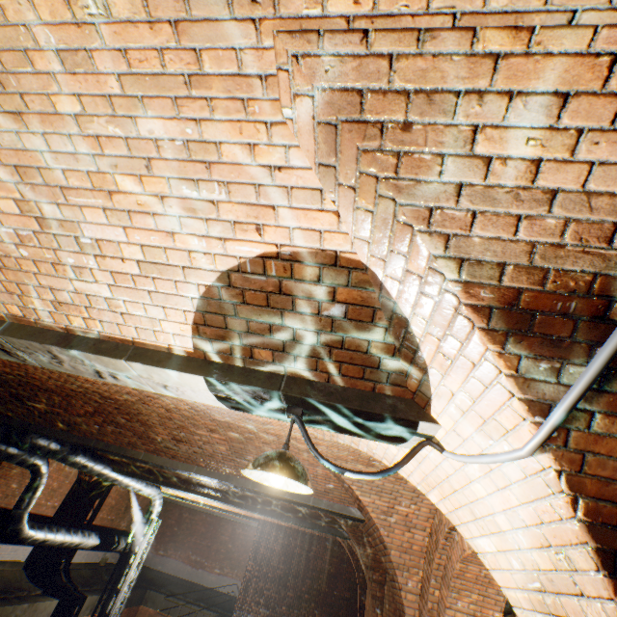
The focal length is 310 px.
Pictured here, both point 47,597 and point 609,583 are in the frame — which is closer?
point 609,583

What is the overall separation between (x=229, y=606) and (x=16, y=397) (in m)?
20.8

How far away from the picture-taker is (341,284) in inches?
65.4

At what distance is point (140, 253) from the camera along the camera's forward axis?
1861 millimetres

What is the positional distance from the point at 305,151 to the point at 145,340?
1892 millimetres

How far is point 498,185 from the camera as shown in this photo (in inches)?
43.9

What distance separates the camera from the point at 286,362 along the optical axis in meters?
2.14

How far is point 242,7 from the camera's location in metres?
1.00

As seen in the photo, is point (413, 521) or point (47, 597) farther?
point (47, 597)

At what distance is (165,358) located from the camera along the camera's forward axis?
2.36 meters

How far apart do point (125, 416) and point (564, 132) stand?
6.97m

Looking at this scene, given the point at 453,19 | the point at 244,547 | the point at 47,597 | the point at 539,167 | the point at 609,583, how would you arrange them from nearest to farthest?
the point at 453,19
the point at 539,167
the point at 609,583
the point at 47,597
the point at 244,547

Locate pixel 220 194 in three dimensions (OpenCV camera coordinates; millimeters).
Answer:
(-429, -555, 1499)

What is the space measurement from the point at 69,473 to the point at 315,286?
19.1m

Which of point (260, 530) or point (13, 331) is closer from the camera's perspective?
point (13, 331)

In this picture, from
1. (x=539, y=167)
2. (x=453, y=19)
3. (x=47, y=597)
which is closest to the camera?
(x=453, y=19)

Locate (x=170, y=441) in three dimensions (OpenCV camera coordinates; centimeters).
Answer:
(-272, 261, 607)

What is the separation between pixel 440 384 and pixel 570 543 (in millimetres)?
831

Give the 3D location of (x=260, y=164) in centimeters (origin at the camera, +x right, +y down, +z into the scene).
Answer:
(-21, -63, 136)

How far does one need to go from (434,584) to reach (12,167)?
21.8 ft

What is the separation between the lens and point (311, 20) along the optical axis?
99cm

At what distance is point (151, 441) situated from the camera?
6293 millimetres

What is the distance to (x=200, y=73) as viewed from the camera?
1171 millimetres
